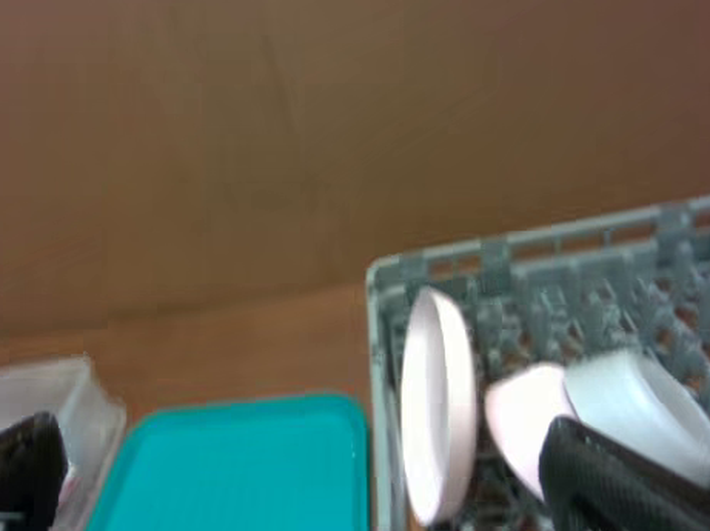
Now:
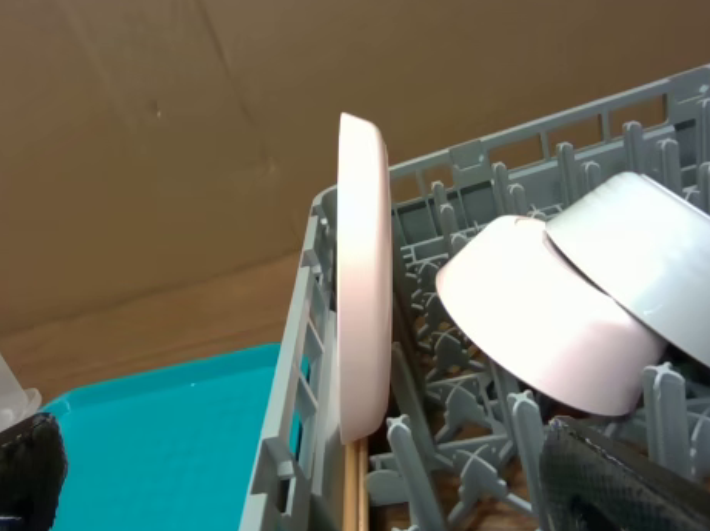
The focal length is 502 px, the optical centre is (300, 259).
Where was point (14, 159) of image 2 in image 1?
[84, 194]
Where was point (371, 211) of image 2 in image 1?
[466, 410]
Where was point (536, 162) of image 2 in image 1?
[548, 256]
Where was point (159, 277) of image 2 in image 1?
[208, 296]
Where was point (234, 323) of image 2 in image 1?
[288, 358]
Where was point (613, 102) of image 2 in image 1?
[614, 224]
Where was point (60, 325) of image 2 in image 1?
[116, 329]
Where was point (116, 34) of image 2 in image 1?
[192, 105]
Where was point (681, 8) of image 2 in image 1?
[678, 135]
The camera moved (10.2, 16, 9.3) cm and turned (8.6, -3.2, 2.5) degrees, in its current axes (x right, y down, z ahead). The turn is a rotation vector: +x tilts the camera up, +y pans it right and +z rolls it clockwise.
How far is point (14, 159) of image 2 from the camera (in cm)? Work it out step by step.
Same point in image 1: (84, 194)
Lens distortion: small
With the camera's turn undone = (84, 194) rotated by (-8.6, 3.2, -2.5) degrees = (117, 279)
Disparity in y = 279 - 159 = 120 px
Pixels from centre = 279 - 259 = 20 px
Depth = (focal length × move down - pixels from centre × move ahead) / disparity = (502 × 16 - 20 × 9.3) / 120 = (8032 - 186) / 120 = 7846 / 120 = 65.4 cm
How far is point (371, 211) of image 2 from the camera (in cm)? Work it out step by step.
Same point in image 1: (466, 410)
Lens distortion: small
With the camera's turn undone = (466, 410) rotated by (-8.6, 3.2, -2.5) degrees = (517, 492)
Disparity in y = 492 - 211 = 281 px
Pixels from centre = 492 - 259 = 233 px
Depth = (focal length × move down - pixels from centre × move ahead) / disparity = (502 × 16 - 233 × 9.3) / 281 = (8032 - 2166.9) / 281 = 5865.1 / 281 = 20.9 cm
